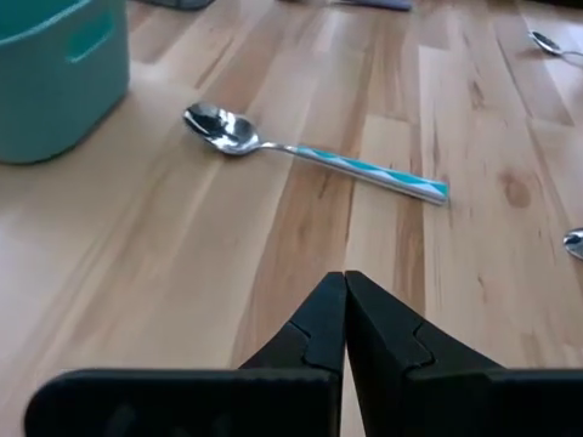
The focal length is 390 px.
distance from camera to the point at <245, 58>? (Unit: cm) Approx. 34.9cm.
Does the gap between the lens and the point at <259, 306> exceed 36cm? Nope.
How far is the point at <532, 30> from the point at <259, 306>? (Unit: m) Approx. 0.456m.
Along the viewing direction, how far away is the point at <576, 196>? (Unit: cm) Approx. 26.0cm.
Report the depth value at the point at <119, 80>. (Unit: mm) Approx. 279mm.
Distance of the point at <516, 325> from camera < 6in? Nope.
